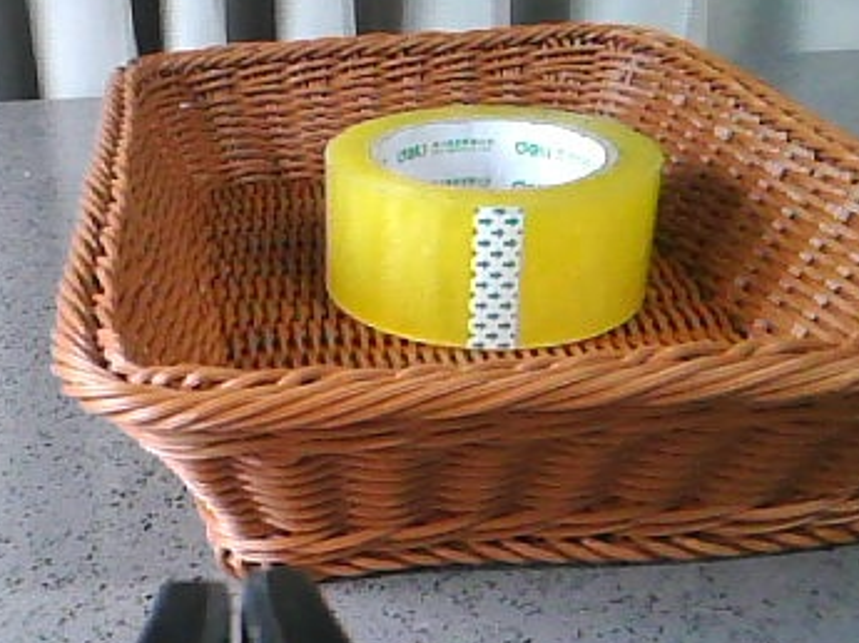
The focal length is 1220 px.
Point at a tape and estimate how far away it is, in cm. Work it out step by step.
Pixel: (491, 225)
Edges: (327, 226), (653, 226)
Span in pixels = 653 - 327 = 326 px
Actual span ~ 10.5 cm
Distance from the camera = focal length * actual span / span in pixels = 1220 * 10.5 / 326 = 39.3 cm
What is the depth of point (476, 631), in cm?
28.8
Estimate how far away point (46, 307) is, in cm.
46.2
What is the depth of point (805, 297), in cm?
37.6
